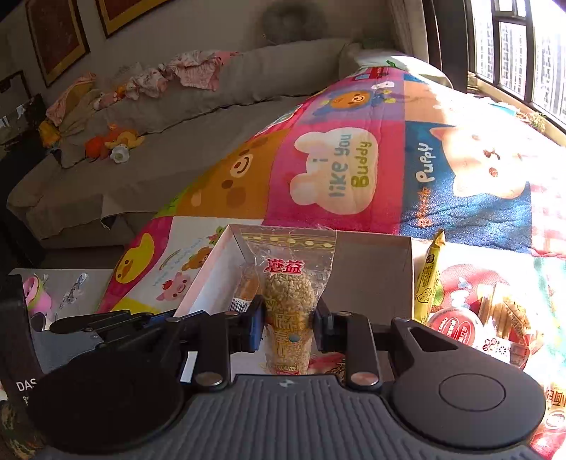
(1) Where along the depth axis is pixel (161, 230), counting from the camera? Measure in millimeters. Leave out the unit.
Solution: 477
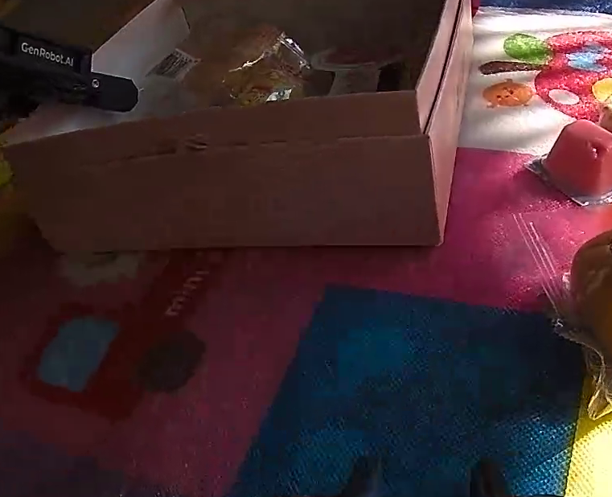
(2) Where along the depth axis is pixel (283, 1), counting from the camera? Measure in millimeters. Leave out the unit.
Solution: 371
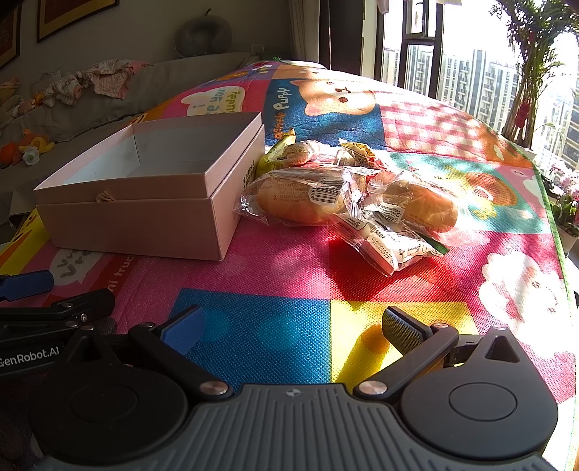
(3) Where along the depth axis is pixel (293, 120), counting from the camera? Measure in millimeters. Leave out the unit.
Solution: 402
